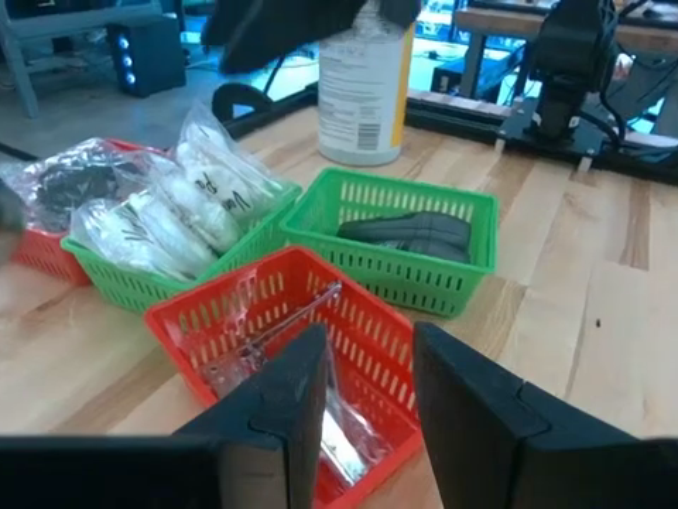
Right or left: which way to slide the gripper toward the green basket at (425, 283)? Right, judging by the image.
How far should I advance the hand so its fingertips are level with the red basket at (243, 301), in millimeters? Estimated 171mm.
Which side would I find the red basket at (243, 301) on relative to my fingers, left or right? Left.
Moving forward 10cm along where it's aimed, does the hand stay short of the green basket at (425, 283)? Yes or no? yes
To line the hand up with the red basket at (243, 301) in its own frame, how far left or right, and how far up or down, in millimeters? Aligning the claw with the red basket at (243, 301) in gripper coordinates takes 69mm to the left and 71mm down.
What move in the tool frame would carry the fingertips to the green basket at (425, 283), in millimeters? Go 54mm to the right, 71mm down and 201mm forward.
